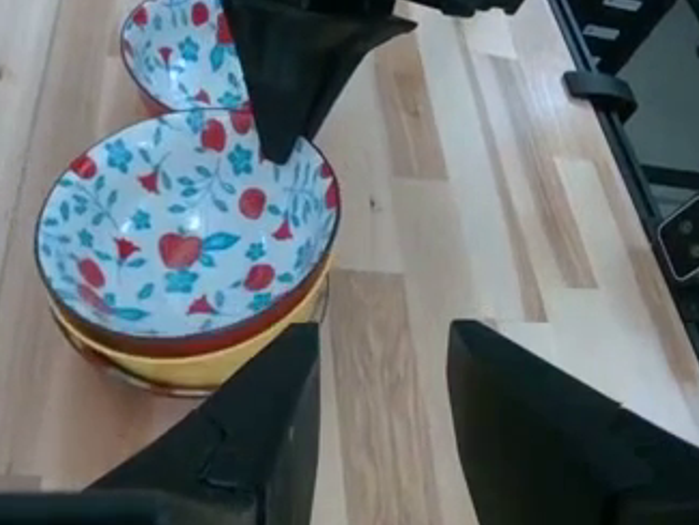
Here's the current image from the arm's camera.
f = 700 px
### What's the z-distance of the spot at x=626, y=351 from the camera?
I'd say 0.418 m.

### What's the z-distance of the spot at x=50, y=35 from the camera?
I'd say 0.425 m.

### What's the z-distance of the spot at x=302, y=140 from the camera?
I'd say 0.297 m.

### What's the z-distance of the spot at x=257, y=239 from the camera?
I'd say 0.318 m.

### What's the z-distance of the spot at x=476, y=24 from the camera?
I'd say 0.565 m.

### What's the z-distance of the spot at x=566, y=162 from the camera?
I'd say 0.500 m.

